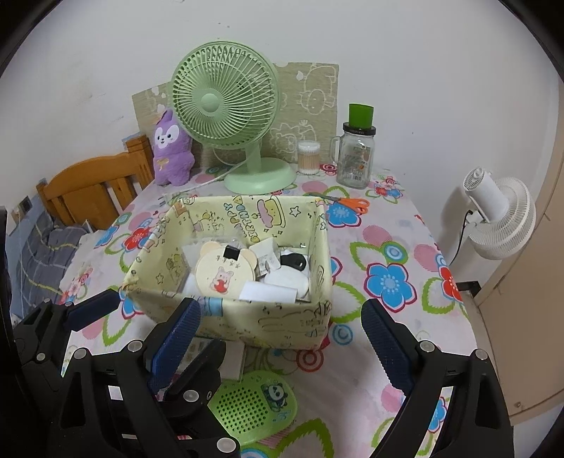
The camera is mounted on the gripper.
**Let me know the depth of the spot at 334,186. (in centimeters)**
46.7 centimeters

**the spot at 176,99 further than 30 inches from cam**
no

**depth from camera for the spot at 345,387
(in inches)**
7.1 inches

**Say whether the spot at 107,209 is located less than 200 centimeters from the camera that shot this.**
yes

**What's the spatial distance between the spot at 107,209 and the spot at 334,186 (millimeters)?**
884 millimeters

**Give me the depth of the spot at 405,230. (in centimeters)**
35.0 centimeters

